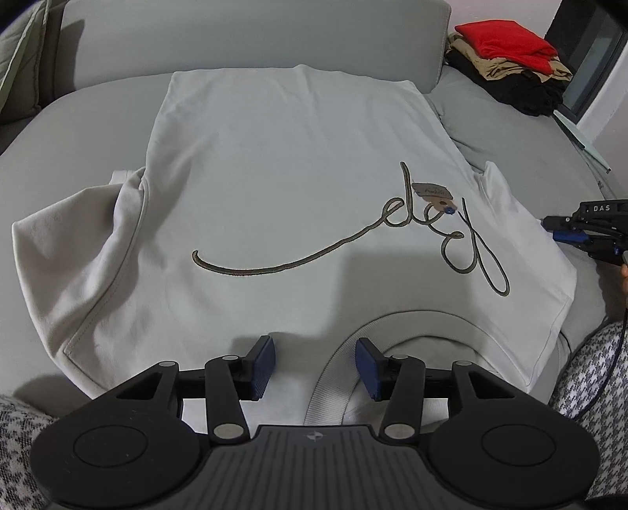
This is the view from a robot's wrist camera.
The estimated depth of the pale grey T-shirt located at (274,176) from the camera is 10.3 inches.
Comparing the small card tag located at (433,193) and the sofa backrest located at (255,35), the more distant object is the sofa backrest.
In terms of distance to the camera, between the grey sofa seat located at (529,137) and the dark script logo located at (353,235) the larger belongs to the grey sofa seat.
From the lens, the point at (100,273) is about 5.7 inches away.
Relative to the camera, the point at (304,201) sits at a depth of 9.7 inches.
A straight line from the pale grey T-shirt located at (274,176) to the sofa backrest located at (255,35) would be 15.3 inches long.
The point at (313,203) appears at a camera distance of 9.7 inches.
